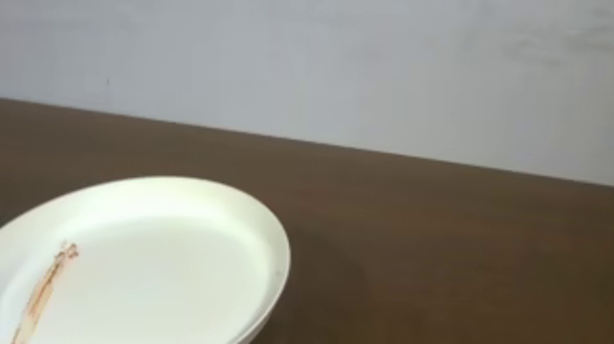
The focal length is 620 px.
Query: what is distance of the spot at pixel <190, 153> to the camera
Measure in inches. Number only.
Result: 24.0
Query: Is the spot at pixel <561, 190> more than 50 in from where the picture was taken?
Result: Nope
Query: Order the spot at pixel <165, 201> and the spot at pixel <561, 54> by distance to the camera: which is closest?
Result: spot at pixel <165, 201>
